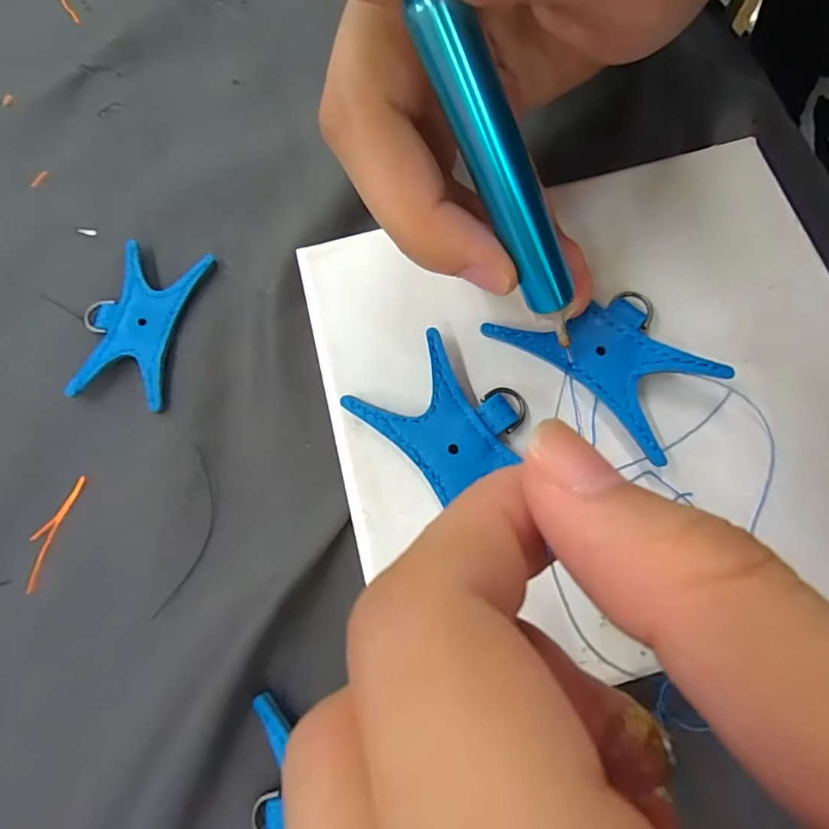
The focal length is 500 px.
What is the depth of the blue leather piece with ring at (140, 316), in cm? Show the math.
Endpoints: (132, 239), (72, 398)
Real size ≈ 5.2 cm
Size in pixels = sqrt((132 - 72)^2 + (398 - 239)^2) = 170 px
Depth = focal length * real size / size in pixels = 500 * 5.2 / 170 = 15.3 cm
